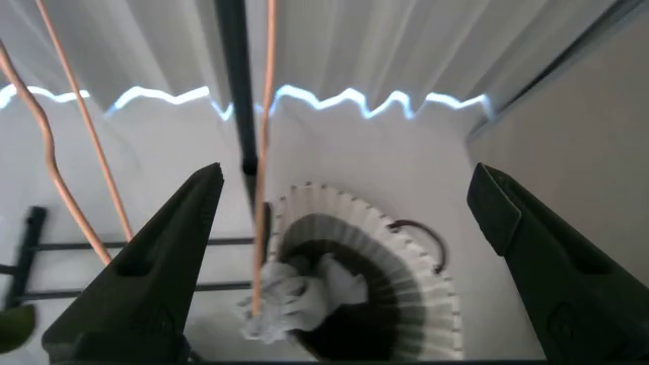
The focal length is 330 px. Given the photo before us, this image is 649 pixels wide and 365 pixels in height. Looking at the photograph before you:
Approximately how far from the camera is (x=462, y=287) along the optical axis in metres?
1.152

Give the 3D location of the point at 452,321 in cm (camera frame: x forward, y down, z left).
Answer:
(66.1, 28.3, -26.8)

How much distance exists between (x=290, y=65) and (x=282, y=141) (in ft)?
0.920

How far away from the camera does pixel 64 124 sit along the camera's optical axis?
3.850 feet

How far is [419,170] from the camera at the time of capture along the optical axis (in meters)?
1.306

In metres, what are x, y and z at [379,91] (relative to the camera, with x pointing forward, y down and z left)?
(1.276, -0.353, -0.229)

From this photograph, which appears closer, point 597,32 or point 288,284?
point 288,284

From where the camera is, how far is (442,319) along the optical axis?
2.307 ft

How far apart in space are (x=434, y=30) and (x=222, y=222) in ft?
3.054

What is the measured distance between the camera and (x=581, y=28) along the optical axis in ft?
3.541

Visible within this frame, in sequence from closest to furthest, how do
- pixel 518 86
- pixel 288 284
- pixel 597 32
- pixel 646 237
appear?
pixel 288 284 < pixel 646 237 < pixel 597 32 < pixel 518 86

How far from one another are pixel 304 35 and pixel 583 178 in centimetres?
93.6

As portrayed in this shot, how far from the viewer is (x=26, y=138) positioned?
3.728ft

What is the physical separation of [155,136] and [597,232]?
4.754ft

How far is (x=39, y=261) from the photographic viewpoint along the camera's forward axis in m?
0.997

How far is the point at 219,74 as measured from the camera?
1.124 meters

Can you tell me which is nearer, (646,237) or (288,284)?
(288,284)

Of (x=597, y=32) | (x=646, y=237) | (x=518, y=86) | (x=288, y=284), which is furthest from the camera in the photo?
(x=518, y=86)

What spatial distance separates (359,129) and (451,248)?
579 millimetres

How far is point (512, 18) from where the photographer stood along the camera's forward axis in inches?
40.52

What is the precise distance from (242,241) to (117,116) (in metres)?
0.676

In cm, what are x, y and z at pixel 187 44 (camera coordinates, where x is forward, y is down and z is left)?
(104.3, -44.2, 42.6)

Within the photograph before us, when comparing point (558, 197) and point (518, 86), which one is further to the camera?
point (518, 86)
